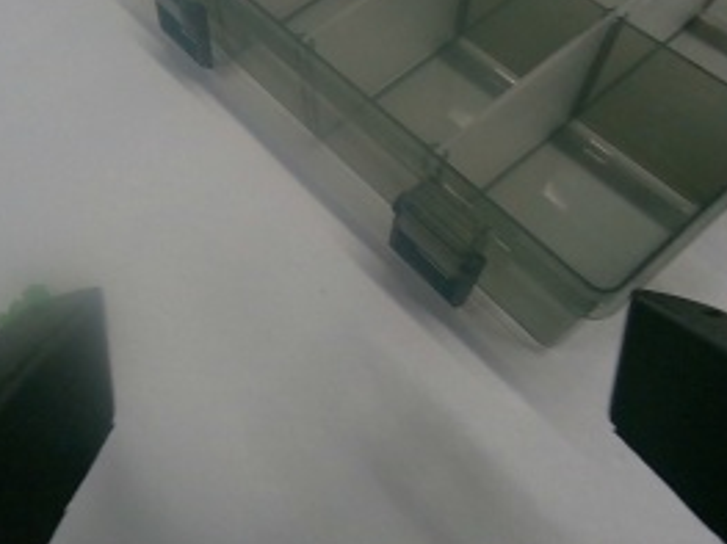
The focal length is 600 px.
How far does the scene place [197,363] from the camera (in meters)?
0.17

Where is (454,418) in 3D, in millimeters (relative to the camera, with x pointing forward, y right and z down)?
(158, 23, 38)

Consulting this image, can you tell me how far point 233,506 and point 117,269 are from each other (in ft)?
0.26

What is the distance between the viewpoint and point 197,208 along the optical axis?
185 millimetres

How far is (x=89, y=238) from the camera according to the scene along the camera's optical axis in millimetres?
181

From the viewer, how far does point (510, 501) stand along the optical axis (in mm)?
150

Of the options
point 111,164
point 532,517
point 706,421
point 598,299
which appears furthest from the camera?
point 111,164

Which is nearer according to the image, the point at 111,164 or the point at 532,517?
the point at 532,517

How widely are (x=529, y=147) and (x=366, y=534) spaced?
11.9 centimetres

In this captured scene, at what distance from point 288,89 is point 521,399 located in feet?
0.36

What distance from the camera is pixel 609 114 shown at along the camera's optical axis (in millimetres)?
183

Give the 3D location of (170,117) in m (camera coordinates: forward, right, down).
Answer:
(0.201, -0.066, -0.053)

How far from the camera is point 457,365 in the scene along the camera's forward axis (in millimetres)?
164

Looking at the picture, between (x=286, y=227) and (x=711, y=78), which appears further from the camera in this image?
(x=286, y=227)

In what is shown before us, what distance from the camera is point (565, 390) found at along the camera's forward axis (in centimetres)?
16.1

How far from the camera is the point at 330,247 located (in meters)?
0.18

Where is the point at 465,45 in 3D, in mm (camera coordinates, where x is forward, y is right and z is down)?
(208, 33, -76)

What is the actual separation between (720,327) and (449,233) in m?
0.07

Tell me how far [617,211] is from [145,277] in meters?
0.14

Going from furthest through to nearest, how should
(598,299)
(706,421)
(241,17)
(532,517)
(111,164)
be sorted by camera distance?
(111,164), (241,17), (532,517), (598,299), (706,421)

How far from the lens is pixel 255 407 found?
159 millimetres

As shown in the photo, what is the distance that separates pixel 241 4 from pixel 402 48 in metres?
0.05
